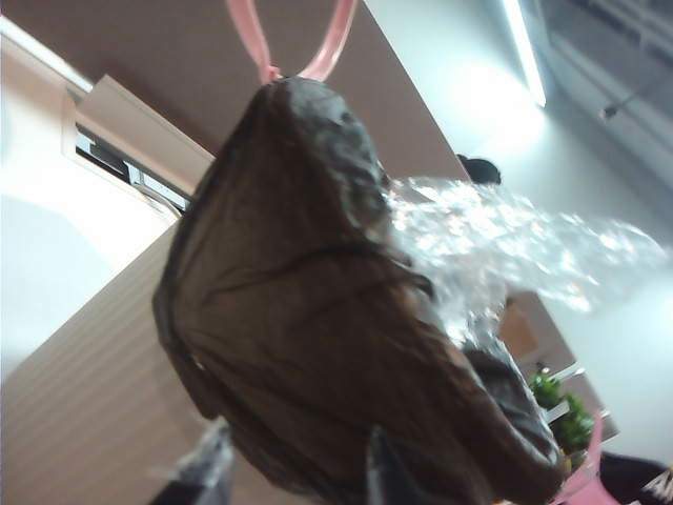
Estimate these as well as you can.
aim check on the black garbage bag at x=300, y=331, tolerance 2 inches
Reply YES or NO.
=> YES.
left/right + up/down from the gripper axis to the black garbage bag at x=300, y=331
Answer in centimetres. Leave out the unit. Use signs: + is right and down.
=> (-0.7, 2.3)
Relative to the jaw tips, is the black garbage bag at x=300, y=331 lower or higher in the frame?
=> Higher.
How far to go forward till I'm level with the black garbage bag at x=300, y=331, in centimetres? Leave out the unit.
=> 6.4
